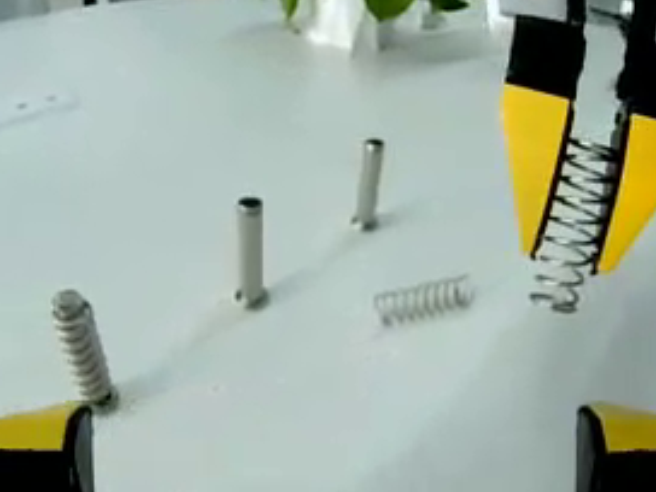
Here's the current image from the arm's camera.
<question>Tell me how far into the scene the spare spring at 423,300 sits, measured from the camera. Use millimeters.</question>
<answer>Approximately 262 mm.</answer>
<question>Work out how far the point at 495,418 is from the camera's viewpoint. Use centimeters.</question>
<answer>Approximately 20.8 cm.</answer>
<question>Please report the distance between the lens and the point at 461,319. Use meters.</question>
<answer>Approximately 0.261 m.</answer>
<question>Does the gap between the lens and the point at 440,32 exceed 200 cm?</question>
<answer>No.</answer>
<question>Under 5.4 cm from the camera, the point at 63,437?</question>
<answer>No.</answer>
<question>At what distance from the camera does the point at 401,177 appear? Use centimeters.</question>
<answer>Approximately 38.7 cm.</answer>
